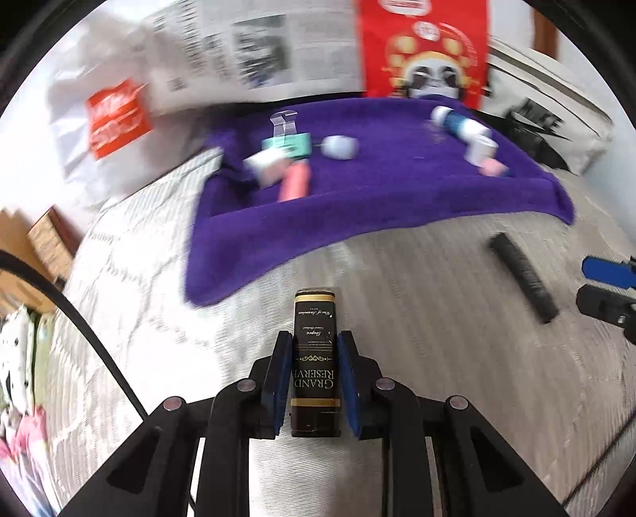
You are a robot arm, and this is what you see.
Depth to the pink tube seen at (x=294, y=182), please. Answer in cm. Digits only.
18.6
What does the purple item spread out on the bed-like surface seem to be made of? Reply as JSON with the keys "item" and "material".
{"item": "purple cloth", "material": "fabric"}
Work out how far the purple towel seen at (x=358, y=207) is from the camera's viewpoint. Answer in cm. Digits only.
14.8
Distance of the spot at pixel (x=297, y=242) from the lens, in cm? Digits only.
15.8
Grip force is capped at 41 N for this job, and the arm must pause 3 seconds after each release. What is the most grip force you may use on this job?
41 N
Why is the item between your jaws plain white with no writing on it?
It isn't plain white; it is black with gold bands and has writing on it.
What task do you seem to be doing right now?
I seem to be picking up or placing a small black and gold item between my gripper's jaws, near a cloth holding other small items.
